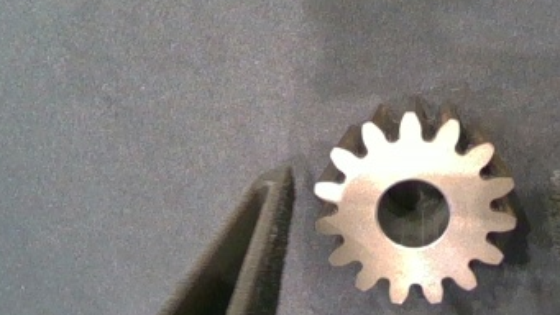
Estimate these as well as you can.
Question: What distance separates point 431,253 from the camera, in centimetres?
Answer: 11.1 centimetres

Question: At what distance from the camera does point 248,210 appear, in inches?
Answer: 4.3 inches

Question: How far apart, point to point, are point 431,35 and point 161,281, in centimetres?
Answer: 9.8 centimetres

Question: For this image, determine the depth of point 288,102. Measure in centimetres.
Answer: 13.2 centimetres

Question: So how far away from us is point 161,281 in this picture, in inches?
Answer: 6.1 inches

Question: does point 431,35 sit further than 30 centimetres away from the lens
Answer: no

